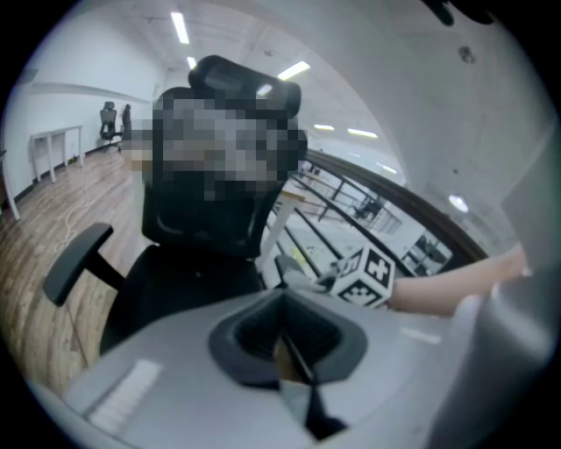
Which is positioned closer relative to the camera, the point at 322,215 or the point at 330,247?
the point at 330,247

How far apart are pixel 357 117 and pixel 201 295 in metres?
5.255

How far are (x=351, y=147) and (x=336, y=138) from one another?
75.1cm

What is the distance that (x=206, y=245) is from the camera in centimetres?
45.8

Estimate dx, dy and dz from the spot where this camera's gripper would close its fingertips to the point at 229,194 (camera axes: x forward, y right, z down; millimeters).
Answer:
(282, -172, -153)

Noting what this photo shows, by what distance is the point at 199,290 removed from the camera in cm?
36.6

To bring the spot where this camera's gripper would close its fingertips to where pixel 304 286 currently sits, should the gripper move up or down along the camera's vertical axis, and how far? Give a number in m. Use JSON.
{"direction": "down", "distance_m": 0.087}

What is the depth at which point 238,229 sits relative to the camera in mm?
462

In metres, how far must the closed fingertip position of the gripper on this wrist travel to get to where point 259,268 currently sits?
0.883

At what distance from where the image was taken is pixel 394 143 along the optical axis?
1799mm

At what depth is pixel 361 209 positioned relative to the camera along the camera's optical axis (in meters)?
3.684

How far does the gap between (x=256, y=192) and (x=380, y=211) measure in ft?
16.260

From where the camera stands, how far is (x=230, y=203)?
16.20 inches

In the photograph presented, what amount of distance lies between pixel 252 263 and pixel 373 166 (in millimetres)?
5496

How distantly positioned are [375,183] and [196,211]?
662mm

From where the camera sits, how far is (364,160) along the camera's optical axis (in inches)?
168.08

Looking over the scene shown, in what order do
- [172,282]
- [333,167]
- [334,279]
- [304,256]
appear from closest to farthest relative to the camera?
1. [334,279]
2. [172,282]
3. [333,167]
4. [304,256]

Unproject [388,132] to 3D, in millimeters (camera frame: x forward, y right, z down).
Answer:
(1606, 1852, -1609)

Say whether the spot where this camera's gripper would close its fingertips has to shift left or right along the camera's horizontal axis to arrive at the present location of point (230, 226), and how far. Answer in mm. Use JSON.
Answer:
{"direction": "left", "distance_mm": 189}

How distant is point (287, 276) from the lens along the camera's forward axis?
0.330 m

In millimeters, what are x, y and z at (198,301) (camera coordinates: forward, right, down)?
(338, -258, 236)

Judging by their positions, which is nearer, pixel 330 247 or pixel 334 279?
pixel 334 279

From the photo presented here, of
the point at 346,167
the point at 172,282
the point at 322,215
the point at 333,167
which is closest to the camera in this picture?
the point at 172,282

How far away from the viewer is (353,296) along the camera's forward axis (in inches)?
6.63

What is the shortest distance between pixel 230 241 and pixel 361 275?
17.30 inches

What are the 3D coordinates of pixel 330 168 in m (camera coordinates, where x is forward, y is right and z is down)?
(0.644, 0.263, -0.304)

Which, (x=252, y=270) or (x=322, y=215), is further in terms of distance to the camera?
(x=322, y=215)
